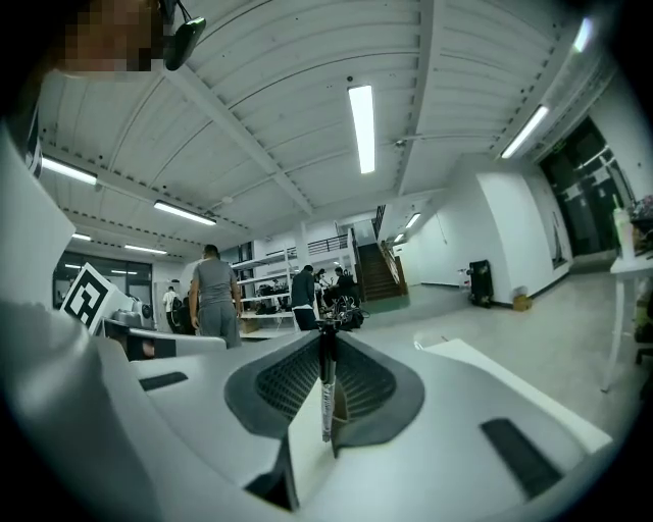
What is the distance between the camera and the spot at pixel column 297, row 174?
about 7.8 ft

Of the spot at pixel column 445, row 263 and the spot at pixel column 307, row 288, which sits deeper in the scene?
the spot at pixel column 445, row 263

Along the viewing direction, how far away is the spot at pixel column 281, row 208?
about 11.0 ft

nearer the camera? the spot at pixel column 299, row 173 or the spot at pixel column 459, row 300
the spot at pixel column 299, row 173

